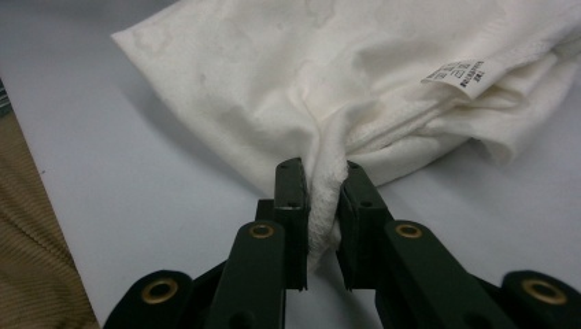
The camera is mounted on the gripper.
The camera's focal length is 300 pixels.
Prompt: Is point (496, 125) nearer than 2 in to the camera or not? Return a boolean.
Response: false

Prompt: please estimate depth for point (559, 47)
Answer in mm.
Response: 100 mm

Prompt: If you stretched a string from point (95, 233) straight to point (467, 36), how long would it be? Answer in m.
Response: 0.166 m

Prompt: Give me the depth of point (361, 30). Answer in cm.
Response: 11.6 cm

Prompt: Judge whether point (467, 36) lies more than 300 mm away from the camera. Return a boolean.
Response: false

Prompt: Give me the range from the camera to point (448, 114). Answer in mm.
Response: 102 mm

